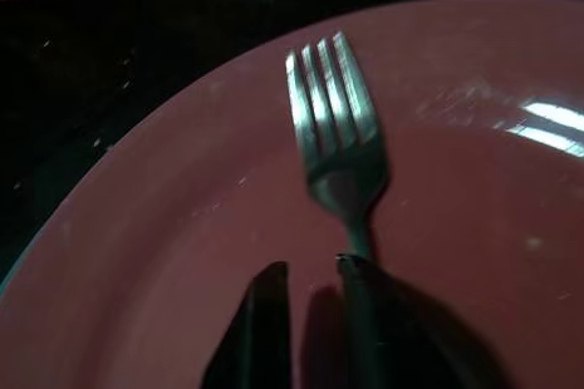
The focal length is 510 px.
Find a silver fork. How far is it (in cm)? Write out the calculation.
Pixel: (334, 119)
Endpoints: (302, 158), (380, 139)
Size in pixels = √((380 − 302)² + (158 − 139)²) = 80 px
Physical size ≈ 2.3 cm
Distance = focal length × physical size ÷ size in pixels = 510 × 2.3 ÷ 80 = 14.7 cm
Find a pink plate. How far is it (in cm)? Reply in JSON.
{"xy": [528, 210], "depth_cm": 12.1}
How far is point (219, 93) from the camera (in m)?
0.166
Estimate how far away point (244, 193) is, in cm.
15.4
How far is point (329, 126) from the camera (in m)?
0.149
